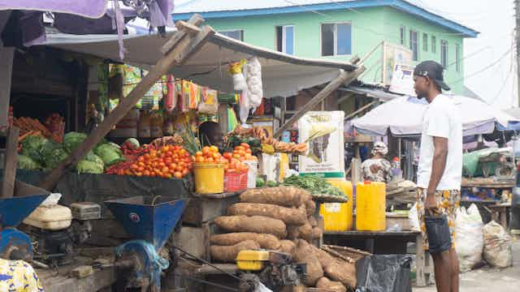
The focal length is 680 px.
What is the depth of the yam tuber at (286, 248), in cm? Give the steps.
Edge pixels: (279, 241), (295, 247)
Actual size ≈ 16.4 cm
Apparent size = √((295 - 279)² + (247 - 241)²) = 17 px
Distance from the camera = focal length × actual size / apparent size = 680 × 16.4 / 17 = 656.0 cm
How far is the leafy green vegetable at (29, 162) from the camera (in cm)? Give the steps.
Edge pixels: (17, 163), (40, 166)
Actual size ≈ 24.5 cm
Apparent size = √((40 - 17)² + (166 - 163)²) = 23 px
Distance from the camera = focal length × actual size / apparent size = 680 × 24.5 / 23 = 724.3 cm
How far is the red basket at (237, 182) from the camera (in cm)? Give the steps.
Edge pixels: (224, 181), (247, 181)
Actual size ≈ 24.2 cm
Apparent size = 247 - 224 = 23 px
Distance from the camera = focal length × actual size / apparent size = 680 × 24.2 / 23 = 715.5 cm
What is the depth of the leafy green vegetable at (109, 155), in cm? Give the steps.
Edge pixels: (101, 143), (116, 161)
Actual size ≈ 26.6 cm
Apparent size = √((116 - 101)² + (161 - 143)²) = 23 px
Distance from the camera = focal length × actual size / apparent size = 680 × 26.6 / 23 = 786.4 cm
